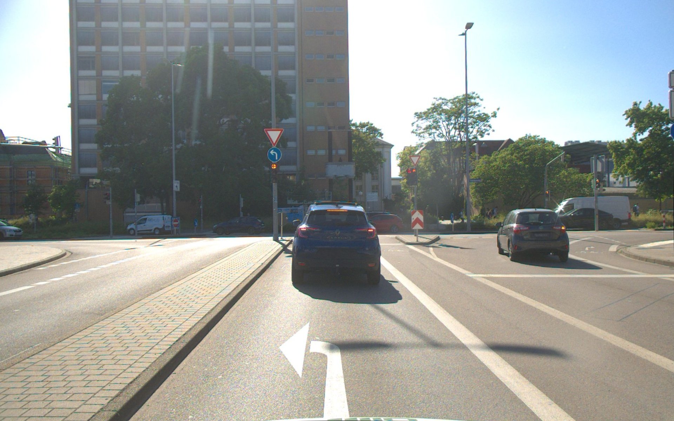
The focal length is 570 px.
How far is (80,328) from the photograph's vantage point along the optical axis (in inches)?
284

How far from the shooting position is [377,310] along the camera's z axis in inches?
339

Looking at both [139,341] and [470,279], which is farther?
[470,279]

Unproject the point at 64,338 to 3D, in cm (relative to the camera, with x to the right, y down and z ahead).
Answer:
(-297, 134, 606)

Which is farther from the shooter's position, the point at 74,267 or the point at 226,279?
the point at 74,267

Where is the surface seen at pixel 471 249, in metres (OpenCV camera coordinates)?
(4.76, 1.50, 20.83)

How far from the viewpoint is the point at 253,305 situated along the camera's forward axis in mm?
8781

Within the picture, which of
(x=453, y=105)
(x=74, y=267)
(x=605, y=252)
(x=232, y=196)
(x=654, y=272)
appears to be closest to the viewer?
(x=654, y=272)

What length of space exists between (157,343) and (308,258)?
5.13m

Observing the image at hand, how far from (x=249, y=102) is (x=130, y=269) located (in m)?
49.2

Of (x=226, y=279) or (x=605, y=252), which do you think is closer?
(x=226, y=279)

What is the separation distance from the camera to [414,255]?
18247 mm

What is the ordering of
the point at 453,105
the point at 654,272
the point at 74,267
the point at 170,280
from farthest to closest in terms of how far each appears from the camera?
the point at 453,105 → the point at 74,267 → the point at 654,272 → the point at 170,280

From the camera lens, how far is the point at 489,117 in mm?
79137

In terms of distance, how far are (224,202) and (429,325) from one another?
61.4 meters

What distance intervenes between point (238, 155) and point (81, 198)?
22.4 m

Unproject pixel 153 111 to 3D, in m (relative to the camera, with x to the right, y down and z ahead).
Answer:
(-20.44, -9.87, 61.39)

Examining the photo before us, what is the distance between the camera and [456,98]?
3084 inches

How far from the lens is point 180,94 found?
203 feet

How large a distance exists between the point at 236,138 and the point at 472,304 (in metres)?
55.6

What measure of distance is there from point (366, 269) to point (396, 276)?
6.93 feet

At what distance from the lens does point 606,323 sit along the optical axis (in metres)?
7.69

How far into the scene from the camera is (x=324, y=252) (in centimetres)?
1066
